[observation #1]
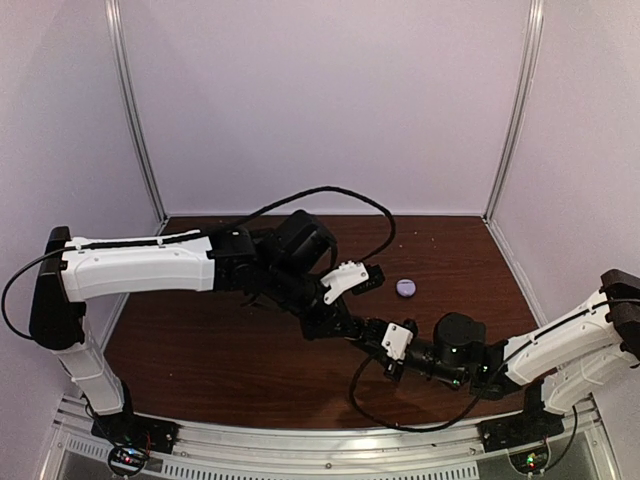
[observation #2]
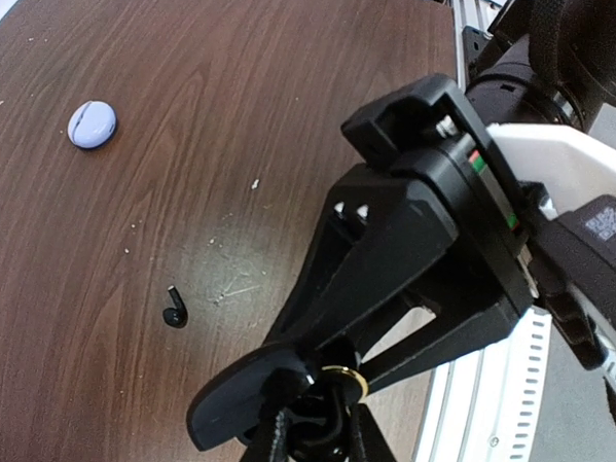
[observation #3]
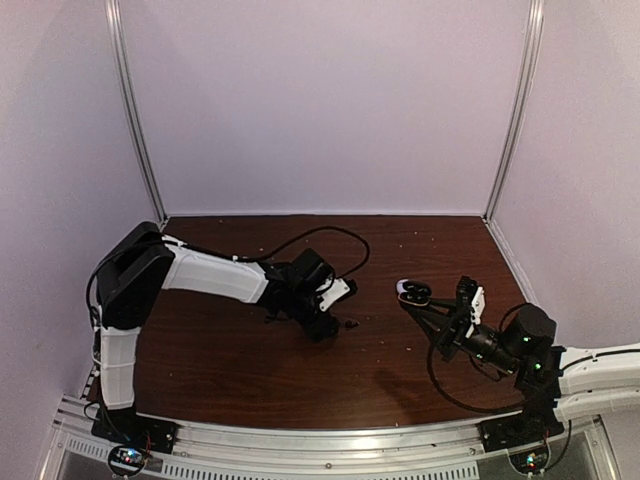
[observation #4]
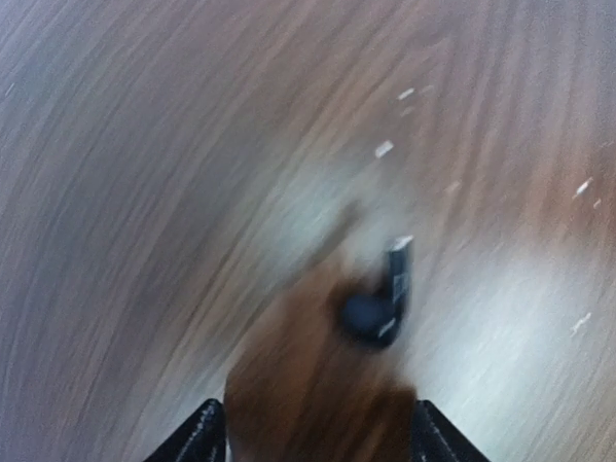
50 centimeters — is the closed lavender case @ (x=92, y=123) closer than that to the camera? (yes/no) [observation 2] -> Yes.
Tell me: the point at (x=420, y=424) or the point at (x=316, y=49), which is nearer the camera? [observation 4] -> point at (x=420, y=424)
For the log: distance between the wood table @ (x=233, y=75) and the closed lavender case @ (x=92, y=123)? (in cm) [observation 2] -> 15.0
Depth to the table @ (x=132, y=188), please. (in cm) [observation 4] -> 11.1
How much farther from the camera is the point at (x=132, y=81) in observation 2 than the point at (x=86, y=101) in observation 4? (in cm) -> 19.7
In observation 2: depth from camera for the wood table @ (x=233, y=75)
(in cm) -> 32.8
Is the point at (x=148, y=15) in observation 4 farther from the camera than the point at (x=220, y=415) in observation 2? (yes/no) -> Yes.
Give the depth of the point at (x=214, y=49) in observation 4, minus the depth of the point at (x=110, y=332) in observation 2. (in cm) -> -12.9
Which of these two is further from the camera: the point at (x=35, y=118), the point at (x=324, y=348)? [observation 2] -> point at (x=35, y=118)
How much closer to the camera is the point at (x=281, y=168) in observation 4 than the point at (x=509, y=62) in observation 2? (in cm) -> 2.0
